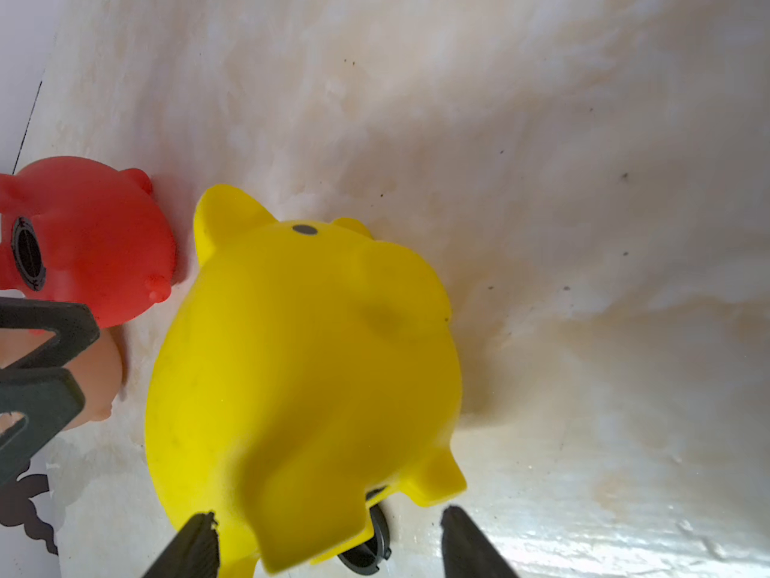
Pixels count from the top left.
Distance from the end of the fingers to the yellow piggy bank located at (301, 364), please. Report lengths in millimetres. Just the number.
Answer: 38
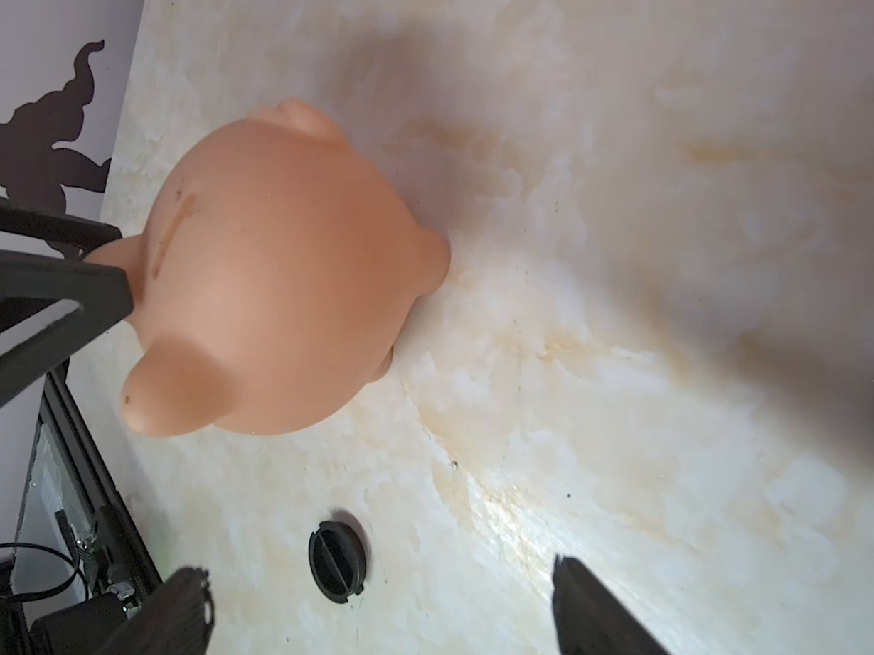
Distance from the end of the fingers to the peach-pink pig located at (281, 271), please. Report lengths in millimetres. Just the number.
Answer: 86
